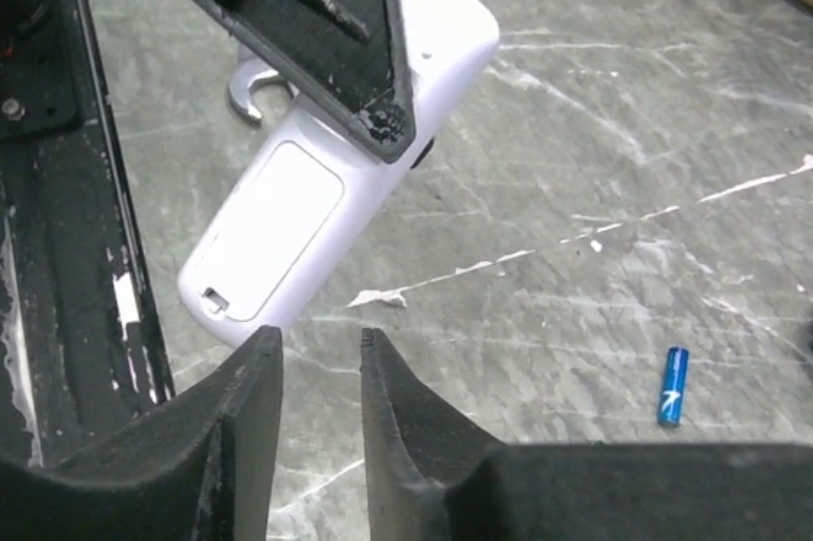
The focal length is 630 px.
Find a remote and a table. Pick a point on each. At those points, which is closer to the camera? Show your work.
Remote: pixel (318, 213), depth ≈ 20.3 cm
Table: pixel (601, 366), depth ≈ 34.6 cm
Depths: 20.3 < 34.6
Closer to the camera: remote
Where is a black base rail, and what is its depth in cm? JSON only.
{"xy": [64, 206], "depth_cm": 36.8}
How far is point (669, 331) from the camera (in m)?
0.354
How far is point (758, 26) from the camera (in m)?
0.436
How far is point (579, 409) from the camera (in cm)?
33.7
